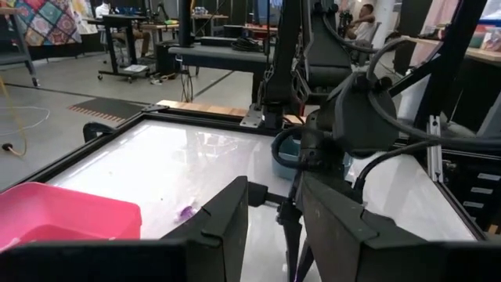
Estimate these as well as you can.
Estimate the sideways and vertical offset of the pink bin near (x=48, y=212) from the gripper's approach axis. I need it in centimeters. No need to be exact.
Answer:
To line the gripper up with the pink bin near (x=48, y=212) in its own frame, it should move 30 centimeters to the left and 16 centimeters down.
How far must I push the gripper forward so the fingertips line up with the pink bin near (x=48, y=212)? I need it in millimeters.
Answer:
200 millimeters more.
